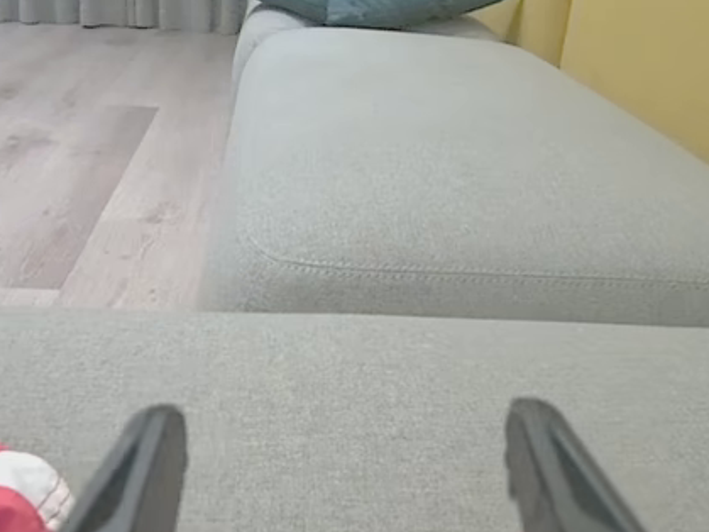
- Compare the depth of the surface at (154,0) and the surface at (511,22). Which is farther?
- The surface at (154,0).
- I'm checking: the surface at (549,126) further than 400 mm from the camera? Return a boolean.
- True
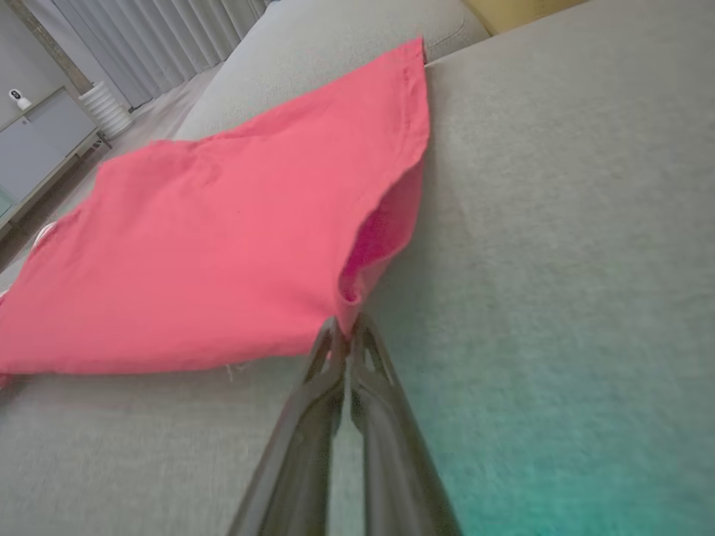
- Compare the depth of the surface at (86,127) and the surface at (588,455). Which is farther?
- The surface at (86,127).
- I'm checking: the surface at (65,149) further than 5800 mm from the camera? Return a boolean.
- False
